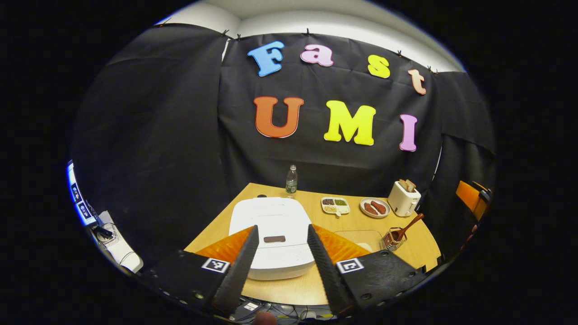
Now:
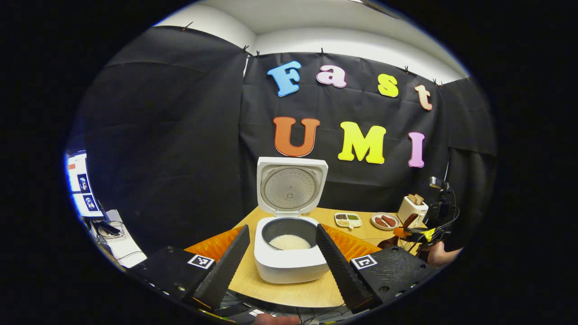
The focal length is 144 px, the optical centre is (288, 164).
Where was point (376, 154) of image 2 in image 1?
[365, 135]
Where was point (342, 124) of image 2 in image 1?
[328, 103]
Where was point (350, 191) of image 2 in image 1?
[337, 174]
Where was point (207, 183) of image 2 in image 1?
[188, 171]
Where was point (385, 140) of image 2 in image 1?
[375, 120]
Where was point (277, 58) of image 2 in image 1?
[259, 39]
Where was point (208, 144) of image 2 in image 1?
[187, 131]
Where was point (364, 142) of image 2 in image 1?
[352, 122]
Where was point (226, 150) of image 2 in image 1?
[205, 135]
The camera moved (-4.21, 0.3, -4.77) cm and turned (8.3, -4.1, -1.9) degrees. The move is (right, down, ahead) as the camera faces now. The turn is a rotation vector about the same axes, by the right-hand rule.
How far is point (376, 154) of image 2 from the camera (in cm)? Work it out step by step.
In image 1: (365, 135)
Lens distortion: too large to triangulate
Depth ≈ 81.1 cm
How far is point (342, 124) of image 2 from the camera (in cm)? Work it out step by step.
In image 1: (328, 103)
Lens distortion: too large to triangulate
Depth ≈ 84.0 cm
